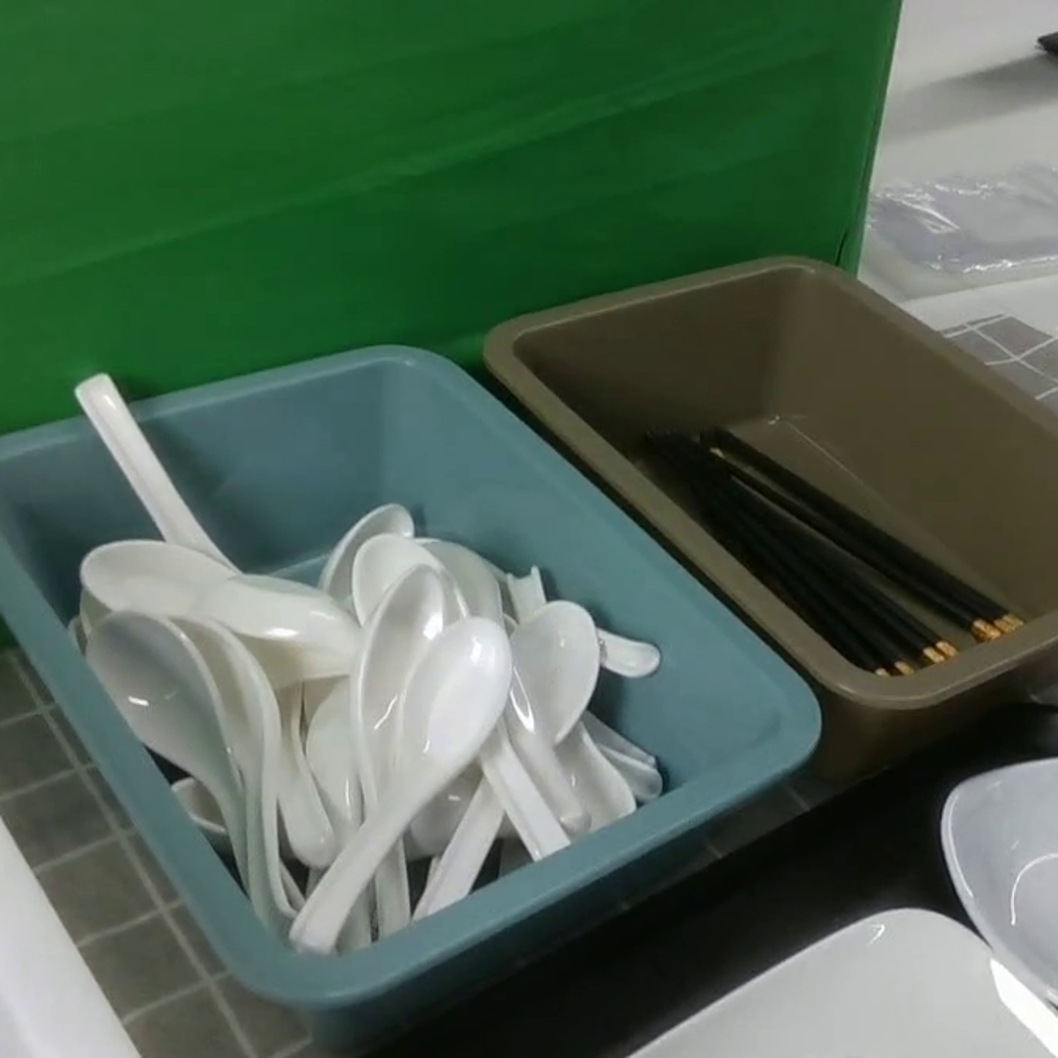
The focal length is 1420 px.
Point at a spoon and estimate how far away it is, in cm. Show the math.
Pixel: (102, 405)
Endpoints: (86, 379), (197, 552)
Size in pixels = √((197 - 86)² + (552 - 379)²) = 206 px
Physical size ≈ 8.2 cm
Distance from the camera = focal length × physical size / size in pixels = 1420 × 8.2 / 206 = 56.5 cm
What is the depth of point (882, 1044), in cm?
50.2
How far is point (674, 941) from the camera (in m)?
0.530
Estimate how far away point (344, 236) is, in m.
0.620
